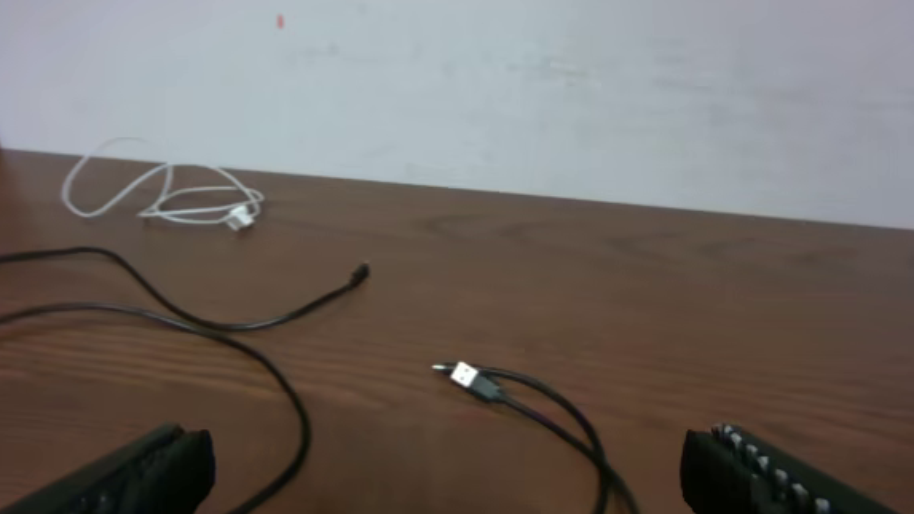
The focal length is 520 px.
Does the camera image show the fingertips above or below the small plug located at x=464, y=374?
Below.

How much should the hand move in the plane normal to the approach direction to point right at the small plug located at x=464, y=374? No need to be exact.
8 mm right, then 132 mm down.

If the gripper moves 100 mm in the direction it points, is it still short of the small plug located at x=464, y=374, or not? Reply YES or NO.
YES.

